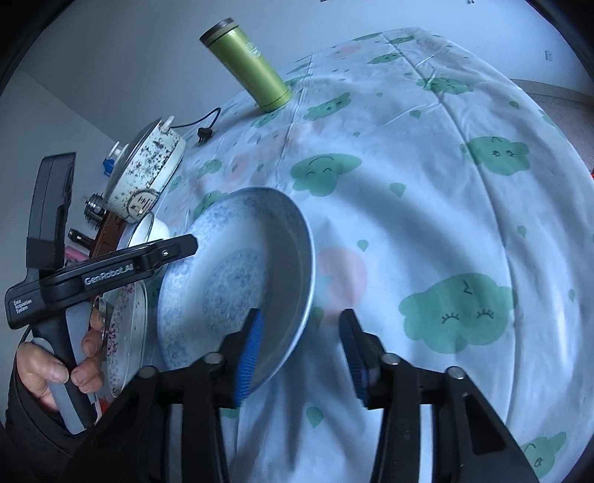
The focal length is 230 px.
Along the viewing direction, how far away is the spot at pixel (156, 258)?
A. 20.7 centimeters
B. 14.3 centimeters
B.
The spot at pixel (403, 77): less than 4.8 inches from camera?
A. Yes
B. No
B.
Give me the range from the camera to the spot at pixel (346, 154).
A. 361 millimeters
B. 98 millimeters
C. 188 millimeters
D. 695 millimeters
C.
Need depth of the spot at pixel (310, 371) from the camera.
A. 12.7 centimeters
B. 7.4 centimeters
A.
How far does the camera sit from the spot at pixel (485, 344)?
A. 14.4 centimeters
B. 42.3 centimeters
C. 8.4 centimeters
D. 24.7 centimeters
C.
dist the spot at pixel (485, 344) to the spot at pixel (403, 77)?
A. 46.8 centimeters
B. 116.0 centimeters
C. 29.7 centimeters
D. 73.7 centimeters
C.
